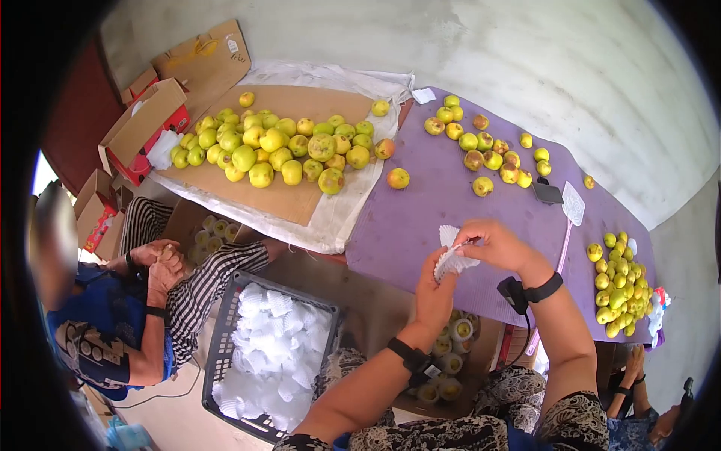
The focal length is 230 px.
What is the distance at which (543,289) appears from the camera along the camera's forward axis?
27.8 centimetres

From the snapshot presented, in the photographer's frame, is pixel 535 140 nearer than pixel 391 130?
No

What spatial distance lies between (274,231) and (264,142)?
234mm

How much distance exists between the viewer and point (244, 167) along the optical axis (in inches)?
19.59

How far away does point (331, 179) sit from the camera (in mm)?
545

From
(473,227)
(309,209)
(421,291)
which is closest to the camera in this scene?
(473,227)

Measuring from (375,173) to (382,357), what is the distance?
45.6 centimetres

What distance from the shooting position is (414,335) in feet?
1.107

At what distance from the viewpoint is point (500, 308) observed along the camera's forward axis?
48.1 centimetres

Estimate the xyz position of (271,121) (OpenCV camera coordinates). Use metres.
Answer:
(-0.345, -0.349, 0.596)

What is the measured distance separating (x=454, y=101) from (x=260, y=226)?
0.802 m

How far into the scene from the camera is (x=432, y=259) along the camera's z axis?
0.383m

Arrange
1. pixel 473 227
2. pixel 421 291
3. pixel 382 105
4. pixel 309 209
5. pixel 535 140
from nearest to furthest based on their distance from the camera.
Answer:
pixel 473 227 → pixel 421 291 → pixel 309 209 → pixel 382 105 → pixel 535 140

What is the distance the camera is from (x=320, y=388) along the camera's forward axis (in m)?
0.354

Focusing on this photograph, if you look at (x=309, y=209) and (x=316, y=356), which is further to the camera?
(x=316, y=356)

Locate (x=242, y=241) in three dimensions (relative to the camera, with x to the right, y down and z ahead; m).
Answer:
(-0.473, 0.027, 0.676)

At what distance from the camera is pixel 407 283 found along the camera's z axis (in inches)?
19.47

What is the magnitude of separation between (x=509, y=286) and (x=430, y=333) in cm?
15.1

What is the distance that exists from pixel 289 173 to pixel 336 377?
0.473 metres

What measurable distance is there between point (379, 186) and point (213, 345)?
66.7 centimetres

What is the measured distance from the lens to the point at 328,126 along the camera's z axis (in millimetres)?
623

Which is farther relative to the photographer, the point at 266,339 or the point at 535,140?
the point at 535,140

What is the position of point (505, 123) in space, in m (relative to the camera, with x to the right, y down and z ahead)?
(0.526, -0.466, 0.799)
